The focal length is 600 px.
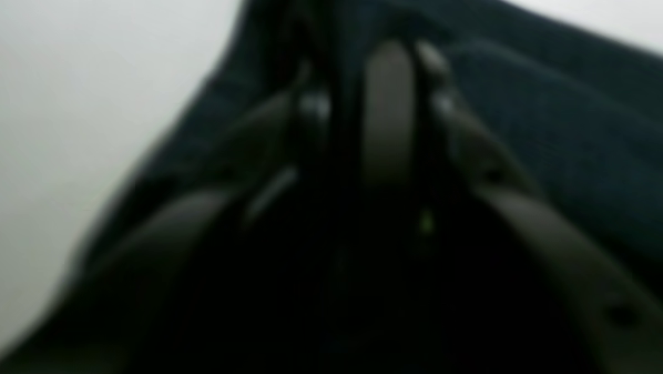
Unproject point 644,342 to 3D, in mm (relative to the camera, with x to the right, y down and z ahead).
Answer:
(31, 15, 60)

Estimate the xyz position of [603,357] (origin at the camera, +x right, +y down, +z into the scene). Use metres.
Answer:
(0.026, 0.016, 0.058)

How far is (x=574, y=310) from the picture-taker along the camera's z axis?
6.4 centimetres

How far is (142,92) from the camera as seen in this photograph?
6.84 inches

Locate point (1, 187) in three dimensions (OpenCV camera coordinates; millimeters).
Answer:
(-89, -1, 168)

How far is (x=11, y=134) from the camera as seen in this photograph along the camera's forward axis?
171mm

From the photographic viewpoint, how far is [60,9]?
17.7cm

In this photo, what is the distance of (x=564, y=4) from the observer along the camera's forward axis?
0.596 feet

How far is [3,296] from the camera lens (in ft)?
0.54

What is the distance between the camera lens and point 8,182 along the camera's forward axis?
0.17 meters

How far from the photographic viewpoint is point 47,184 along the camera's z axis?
169mm

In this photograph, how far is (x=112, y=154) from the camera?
0.561ft
